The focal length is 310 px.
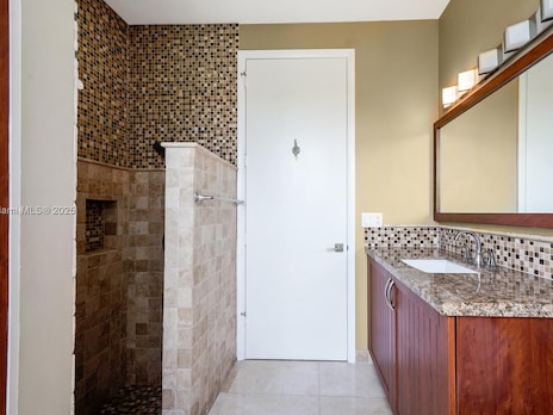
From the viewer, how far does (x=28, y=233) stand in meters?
0.78

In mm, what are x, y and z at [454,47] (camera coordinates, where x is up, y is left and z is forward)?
(1118, -1252, 2065)

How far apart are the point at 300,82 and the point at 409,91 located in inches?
33.8

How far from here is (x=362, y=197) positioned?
93.9 inches

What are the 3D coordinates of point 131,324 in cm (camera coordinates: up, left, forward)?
(-88, 107, 242)

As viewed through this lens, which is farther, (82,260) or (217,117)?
(217,117)

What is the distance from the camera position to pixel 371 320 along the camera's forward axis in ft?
7.40

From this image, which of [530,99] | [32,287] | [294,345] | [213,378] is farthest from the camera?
[294,345]

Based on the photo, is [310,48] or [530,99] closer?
[530,99]

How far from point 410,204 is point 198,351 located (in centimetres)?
180

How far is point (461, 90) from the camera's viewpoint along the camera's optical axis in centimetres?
187

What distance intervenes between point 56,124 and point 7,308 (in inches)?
18.1

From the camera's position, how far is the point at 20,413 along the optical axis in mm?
751

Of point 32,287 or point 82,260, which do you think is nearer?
point 32,287

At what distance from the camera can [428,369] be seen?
109 cm

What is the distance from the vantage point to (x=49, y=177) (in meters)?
0.85

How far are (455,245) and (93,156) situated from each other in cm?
250

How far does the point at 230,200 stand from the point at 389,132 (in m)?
1.34

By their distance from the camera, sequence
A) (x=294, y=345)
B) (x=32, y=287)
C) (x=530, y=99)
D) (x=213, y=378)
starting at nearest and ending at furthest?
(x=32, y=287) → (x=530, y=99) → (x=213, y=378) → (x=294, y=345)

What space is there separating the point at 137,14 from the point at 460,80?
7.82ft

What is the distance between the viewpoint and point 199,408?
1730mm

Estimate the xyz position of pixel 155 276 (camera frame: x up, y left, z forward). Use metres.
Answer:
(-0.51, 0.89, 2.40)

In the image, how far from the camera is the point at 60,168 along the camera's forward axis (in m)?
0.88
